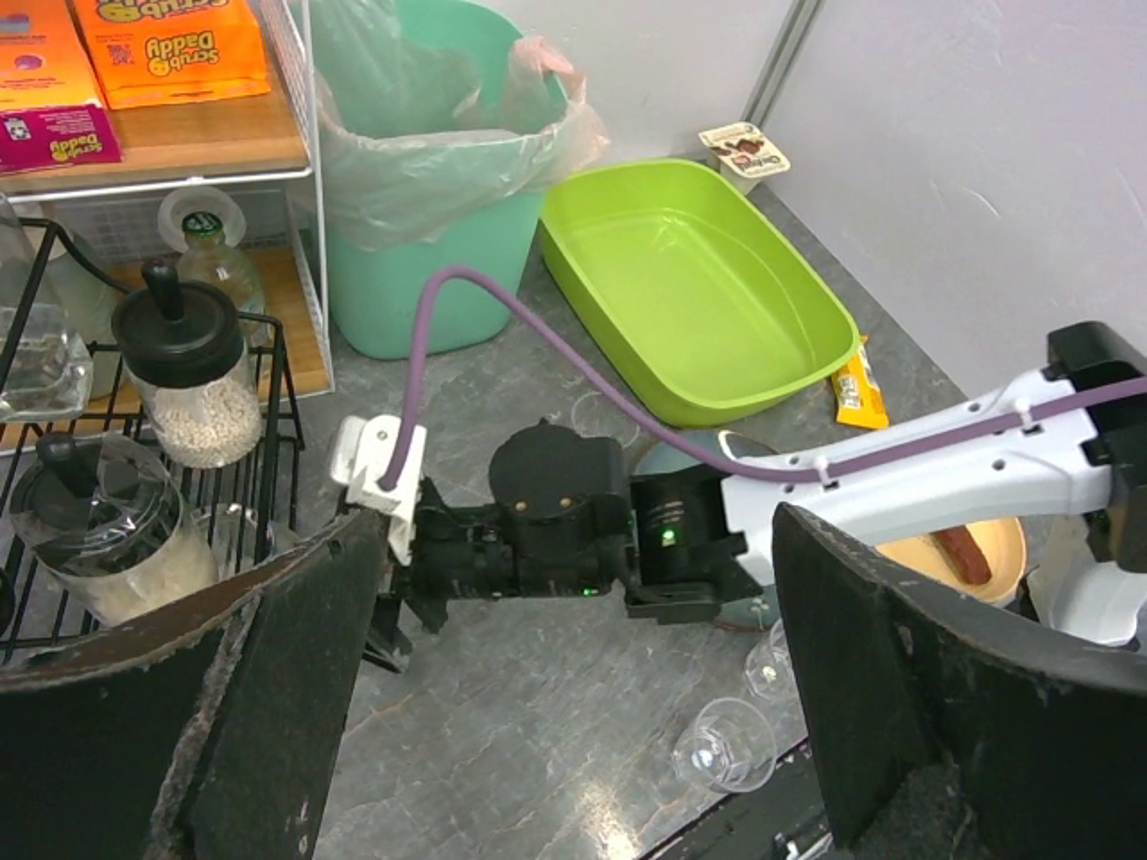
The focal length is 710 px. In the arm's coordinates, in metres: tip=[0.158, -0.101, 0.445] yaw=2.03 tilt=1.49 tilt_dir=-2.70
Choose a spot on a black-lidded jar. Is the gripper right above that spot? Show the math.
Black-lidded jar: pixel (176, 330)
Going straight down, the gripper lands at: (453, 810)
Offset right in the image: about -0.182 m
Offset up in the image: about 0.191 m
Image right, in the arm's axes = (cos(yaw), sin(yaw)) = (cos(2.03), sin(2.03)) = (-0.443, 0.896)
Image up, in the arm's axes = (-sin(yaw), cos(yaw)) = (-0.896, -0.443)
Move = offset right * image right + offset up * image up = -0.182 * (-0.443, 0.896) + 0.191 * (-0.896, -0.443) = (-0.091, -0.248) m
Goal = tip + move = (0.158, -0.101) + (-0.091, -0.248) = (0.067, -0.349) m
Distance to move = sqrt((-0.091)^2 + (-0.248)^2) = 0.264 m
Lined up (within 0.02 m)? 0.264 >= 0.02, so no
